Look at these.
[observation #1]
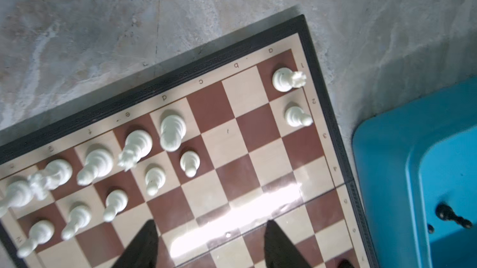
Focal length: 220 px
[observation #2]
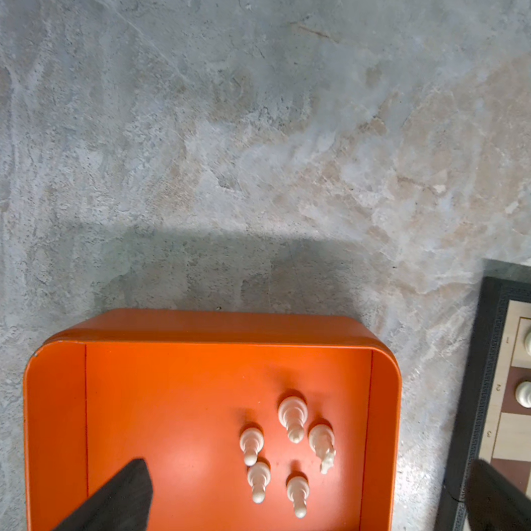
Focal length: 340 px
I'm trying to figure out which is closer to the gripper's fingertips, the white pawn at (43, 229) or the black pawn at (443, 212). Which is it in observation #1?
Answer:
The white pawn.
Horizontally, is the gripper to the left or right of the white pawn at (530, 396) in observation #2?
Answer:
Left.
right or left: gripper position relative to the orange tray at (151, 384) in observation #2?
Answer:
Right.
